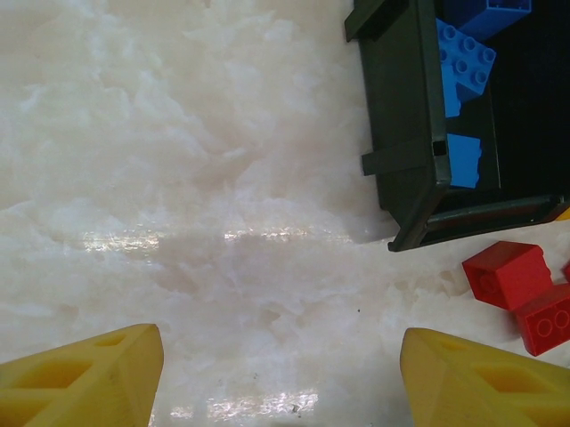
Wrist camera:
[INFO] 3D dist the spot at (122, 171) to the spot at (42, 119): 0.052 m
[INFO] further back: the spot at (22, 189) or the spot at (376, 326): the spot at (376, 326)
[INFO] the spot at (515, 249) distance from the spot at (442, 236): 0.071 m
